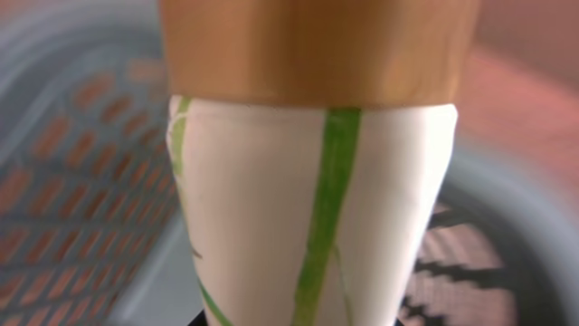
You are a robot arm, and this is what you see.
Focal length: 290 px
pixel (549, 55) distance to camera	0.401 metres.
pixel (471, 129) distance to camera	0.408 metres.
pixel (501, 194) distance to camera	0.388 metres.
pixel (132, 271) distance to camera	0.338 metres.
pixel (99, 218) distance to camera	0.250 metres.
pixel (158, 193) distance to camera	0.303 metres.
